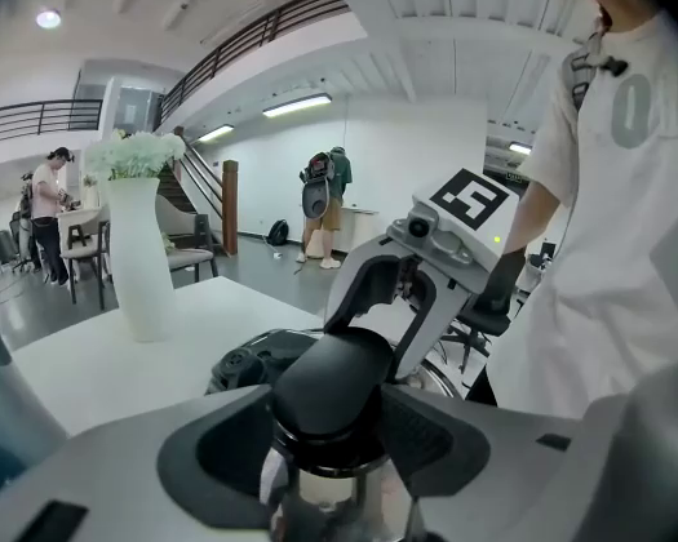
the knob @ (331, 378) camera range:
0.1m
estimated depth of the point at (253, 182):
3.6m
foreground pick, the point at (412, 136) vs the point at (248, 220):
The point at (412, 136)
